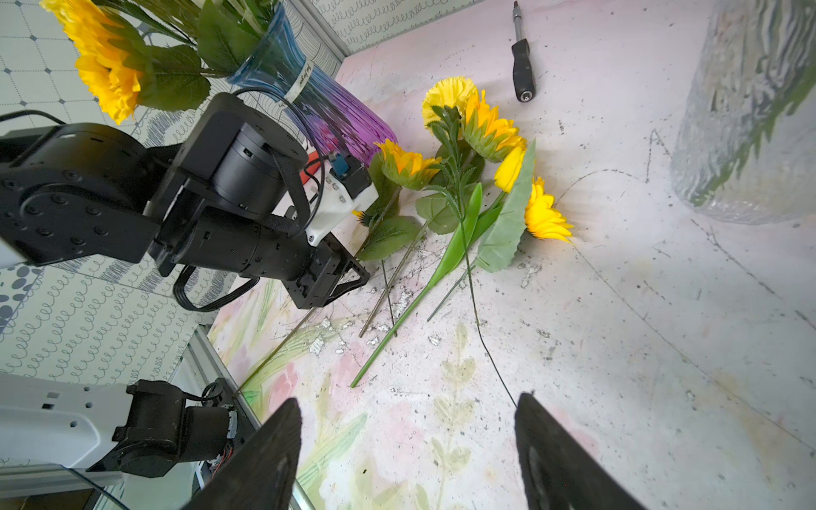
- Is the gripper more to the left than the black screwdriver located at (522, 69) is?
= yes
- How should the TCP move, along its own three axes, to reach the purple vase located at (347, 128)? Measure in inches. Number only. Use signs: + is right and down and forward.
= [-3.1, -2.1, 13.6]
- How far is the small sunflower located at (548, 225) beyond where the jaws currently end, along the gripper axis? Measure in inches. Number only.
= 6.2
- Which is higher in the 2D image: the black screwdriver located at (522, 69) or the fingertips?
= the black screwdriver located at (522, 69)
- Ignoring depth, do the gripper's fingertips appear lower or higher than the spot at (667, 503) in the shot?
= higher
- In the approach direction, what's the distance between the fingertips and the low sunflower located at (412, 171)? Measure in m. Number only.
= 0.252
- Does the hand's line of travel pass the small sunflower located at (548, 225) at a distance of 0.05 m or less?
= no
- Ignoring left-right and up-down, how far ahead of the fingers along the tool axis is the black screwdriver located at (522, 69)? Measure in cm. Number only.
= 32.7
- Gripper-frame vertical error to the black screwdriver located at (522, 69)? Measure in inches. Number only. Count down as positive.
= -4.5
